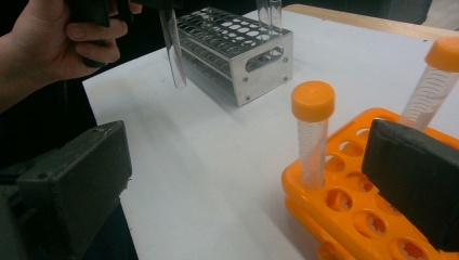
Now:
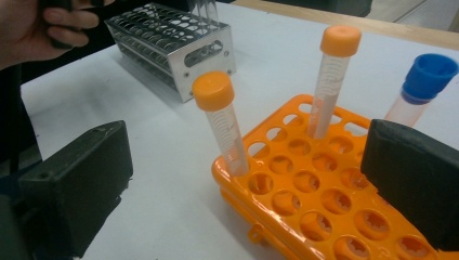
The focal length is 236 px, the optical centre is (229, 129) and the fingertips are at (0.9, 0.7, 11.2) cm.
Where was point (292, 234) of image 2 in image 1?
[377, 259]
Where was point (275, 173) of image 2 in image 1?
[353, 190]
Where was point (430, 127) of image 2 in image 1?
out of view
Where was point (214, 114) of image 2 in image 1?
[308, 125]
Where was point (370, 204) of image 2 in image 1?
out of view
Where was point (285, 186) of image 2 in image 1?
[367, 206]
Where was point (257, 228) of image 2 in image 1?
[328, 245]
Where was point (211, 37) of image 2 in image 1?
[274, 43]
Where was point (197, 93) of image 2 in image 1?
[297, 103]
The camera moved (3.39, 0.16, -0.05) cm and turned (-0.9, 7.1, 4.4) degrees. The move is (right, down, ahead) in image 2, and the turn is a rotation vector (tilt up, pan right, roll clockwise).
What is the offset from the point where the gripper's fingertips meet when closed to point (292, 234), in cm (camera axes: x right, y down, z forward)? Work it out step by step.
Same point in image 1: (377, 259)
Lens distortion: small
Without the rotation = (377, 259) rotated by (0.9, -7.1, -4.4) degrees = (347, 236)
Shift in x = 347 - 292 = 55 px
Pixels from centre = 347 - 229 = 118 px
Depth = (focal length * move right - pixels from centre * move ahead) / shift = (236 * 3.39 - 118 * (-0.05)) / 55 = (800.04 - (-5.9)) / 55 = 805.94 / 55 = 14.7 cm
Right of the camera = (x - centre x) * depth / focal length = (292 - 229) * 14.7 / 236 = 3.9 cm
Down from the camera = (y - centre y) * depth / focal length = (234 - 129) * 14.7 / 236 = 6.5 cm
From the fingertips = (right, down, depth) - fingertips = (3.9, 6.5, 14.7) - (0.9, 0.7, 11.2) = (3.0, 5.8, 3.5) cm
Between the fingers? no
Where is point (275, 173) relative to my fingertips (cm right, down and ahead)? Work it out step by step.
Same point in image 1: (353, 190)
Lens distortion: small
Without the rotation = (353, 190) rotated by (0.9, -7.1, -4.4) degrees = (321, 175)
Shift in x = 321 - 275 = 46 px
Pixels from centre = 321 - 229 = 92 px
Depth = (focal length * move right - pixels from centre * move ahead) / shift = (236 * 3.39 - 92 * (-0.05)) / 46 = (800.04 - (-4.6)) / 46 = 804.64 / 46 = 17.5 cm
Right of the camera = (x - centre x) * depth / focal length = (275 - 229) * 17.5 / 236 = 3.4 cm
Down from the camera = (y - centre y) * depth / focal length = (173 - 129) * 17.5 / 236 = 3.3 cm
From the fingertips = (right, down, depth) - fingertips = (3.4, 3.3, 17.5) - (0.9, 0.7, 11.2) = (2.5, 2.6, 6.3) cm
Between the fingers? no
